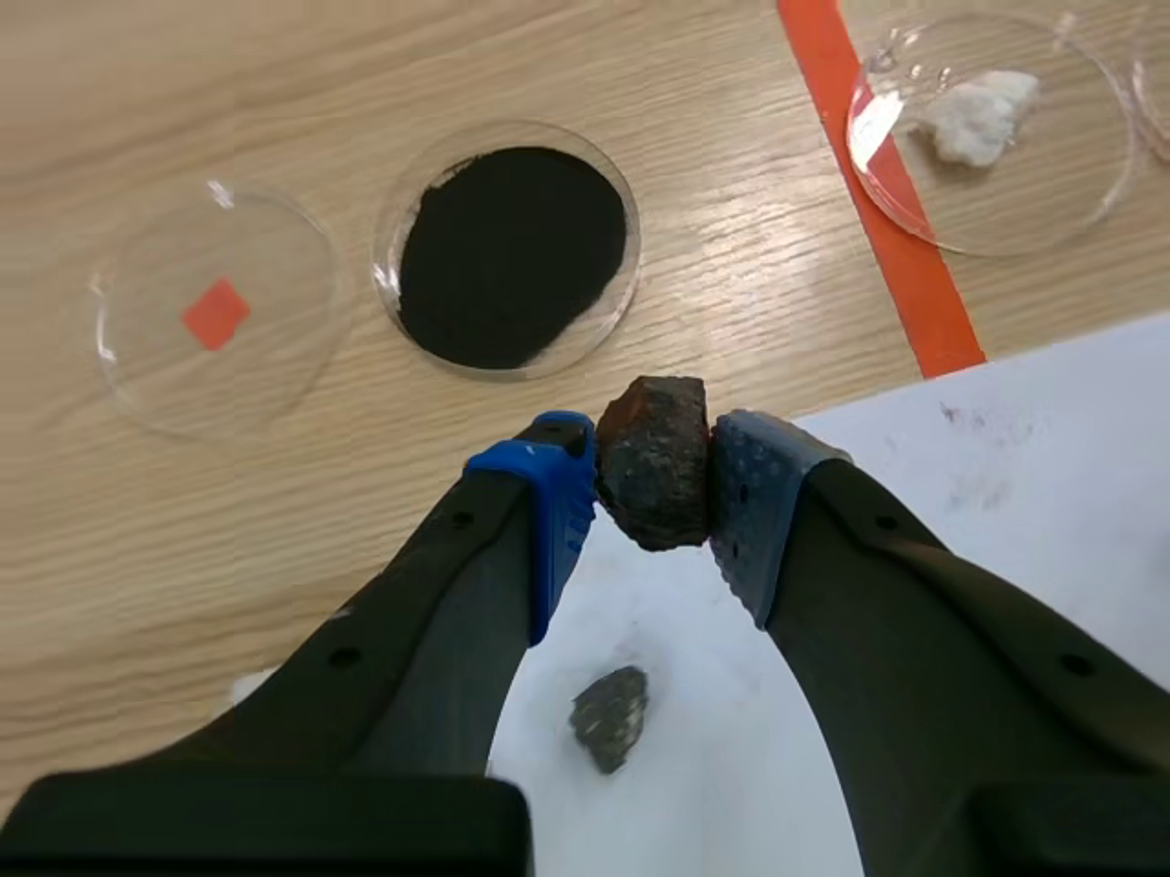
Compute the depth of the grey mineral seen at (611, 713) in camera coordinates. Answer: 19.2 centimetres, roughly.
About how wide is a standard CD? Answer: About 12 centimetres
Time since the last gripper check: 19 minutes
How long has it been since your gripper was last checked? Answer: 19 minutes
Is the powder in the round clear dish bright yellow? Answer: No, the powder in the dish is black.
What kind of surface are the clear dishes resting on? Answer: A light wood-grain tabletop
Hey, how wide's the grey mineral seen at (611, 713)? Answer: Best guess: 2.2 centimetres.
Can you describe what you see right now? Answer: My gripper is holding a dark rock over a table with white paper, another rock, a strip of red tape and clear dishes with different contents.
